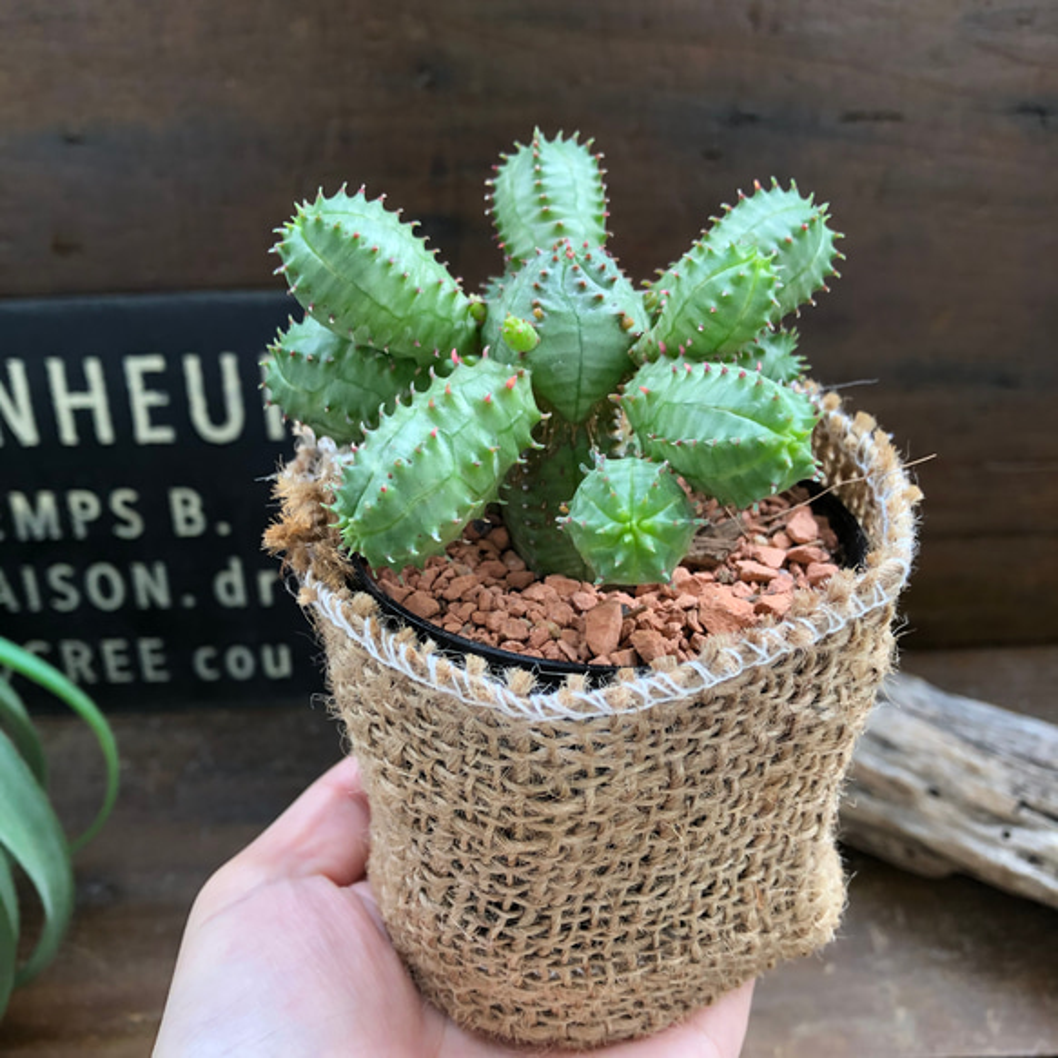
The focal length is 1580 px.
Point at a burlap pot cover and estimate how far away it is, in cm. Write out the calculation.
Location: (612, 788)
Endpoints: (372, 875), (890, 663)
Span in the image = √((890 − 372)² + (875 − 663)²) = 560 px
Physical span ≈ 9.5 cm
Distance from the camera = focal length × physical span ÷ span in the image = 1580 × 9.5 ÷ 560 = 26.8 cm
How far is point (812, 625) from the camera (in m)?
0.251
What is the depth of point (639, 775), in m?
0.256
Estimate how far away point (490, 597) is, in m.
0.270
